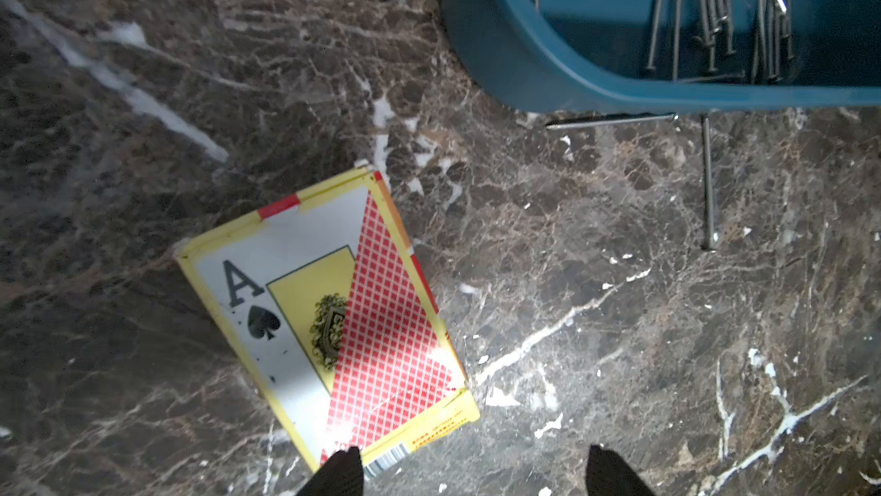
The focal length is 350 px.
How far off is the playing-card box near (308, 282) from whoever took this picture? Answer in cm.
11.8 cm

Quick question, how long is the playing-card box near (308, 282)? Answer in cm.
10.0 cm

